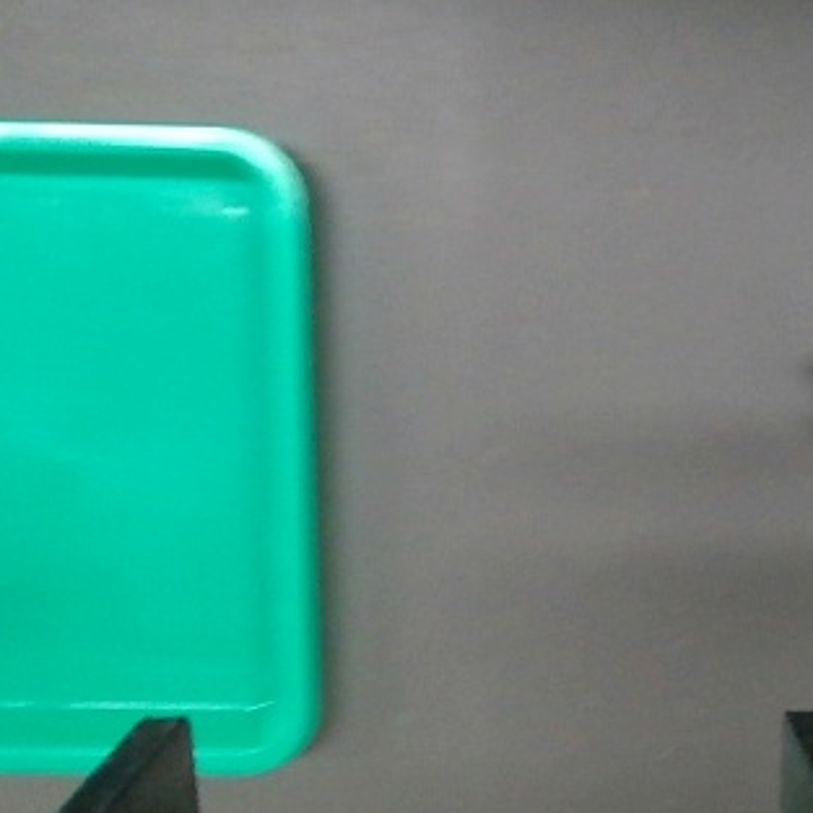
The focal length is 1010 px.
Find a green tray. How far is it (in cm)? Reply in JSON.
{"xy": [32, 336], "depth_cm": 51.3}
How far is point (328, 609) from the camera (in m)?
0.544
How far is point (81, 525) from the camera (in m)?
0.532
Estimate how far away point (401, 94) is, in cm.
49.7
